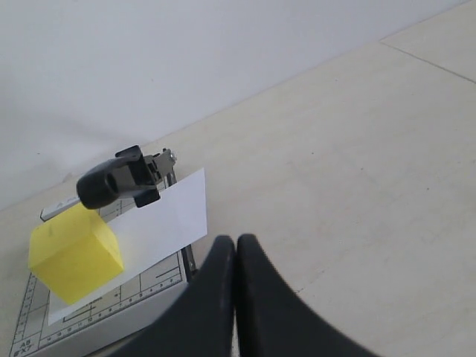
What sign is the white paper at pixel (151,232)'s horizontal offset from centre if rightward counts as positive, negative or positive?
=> negative
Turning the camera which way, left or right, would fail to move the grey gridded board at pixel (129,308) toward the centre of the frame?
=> right
